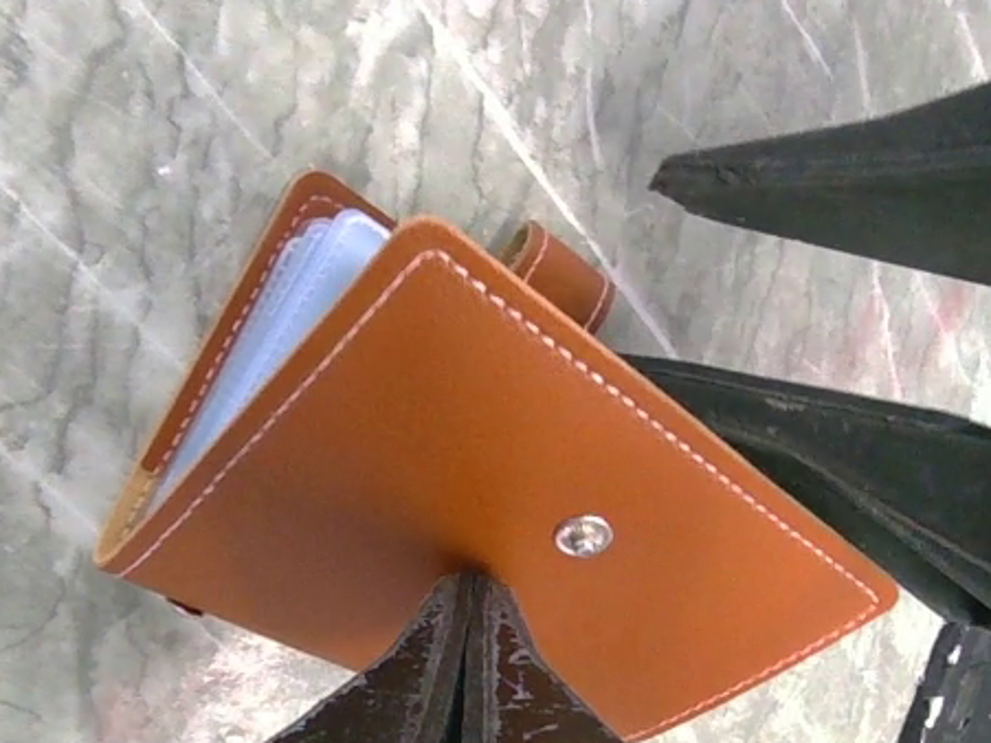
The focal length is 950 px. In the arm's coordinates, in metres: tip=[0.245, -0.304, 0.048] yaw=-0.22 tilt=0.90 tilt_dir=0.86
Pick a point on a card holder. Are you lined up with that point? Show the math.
Card holder: at (451, 442)
Where the gripper would land if lowered straight down: (384, 555)
Gap right in the image ≈ -0.012 m (measured parallel to the ground, though from here the point appears right of the landing spot)
Gap up in the image ≈ 0.026 m
Image right, in the arm's axes = (cos(yaw), sin(yaw)) = (cos(-0.22), sin(-0.22)) = (0.976, -0.218)
Image up, in the arm's axes = (-sin(yaw), cos(yaw)) = (0.218, 0.976)
Move = gap right × image right + gap up × image up = -0.012 × (0.976, -0.218) + 0.026 × (0.218, 0.976) = (-0.006, 0.028) m
Target = tip + move = (0.245, -0.304) + (-0.006, 0.028) = (0.239, -0.276) m
Length of the move = √((-0.006)² + 0.028²) = 0.029 m
Lined up (within 0.02 m)? 0.029 ≥ 0.02, so no
